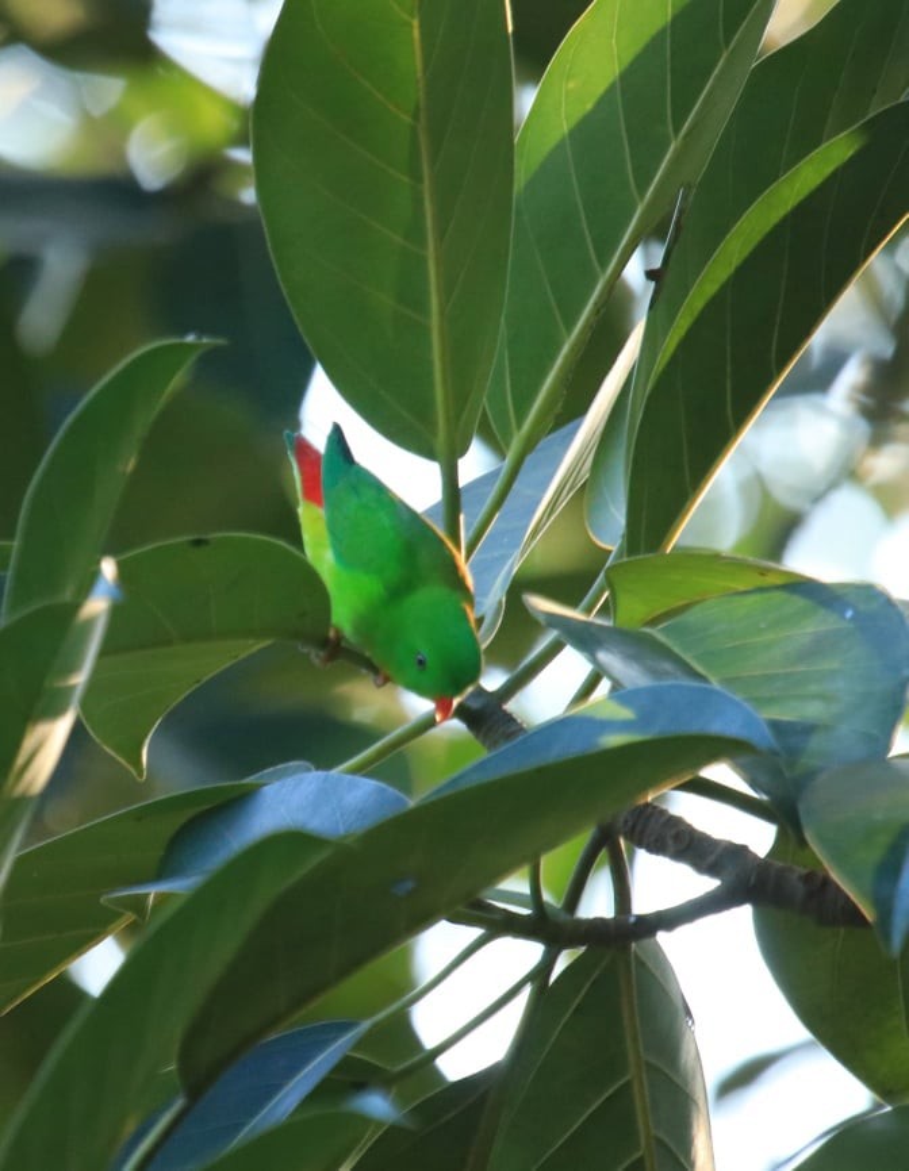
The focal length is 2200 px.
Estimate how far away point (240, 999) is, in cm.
81.1
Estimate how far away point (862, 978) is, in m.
1.044
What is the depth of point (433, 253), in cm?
104.2
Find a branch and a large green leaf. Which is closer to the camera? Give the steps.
Branch: at (741, 867), depth: about 91.3 cm
Large green leaf: at (461, 851), depth: about 79.8 cm
Depths: 79.8 < 91.3
Closer: large green leaf
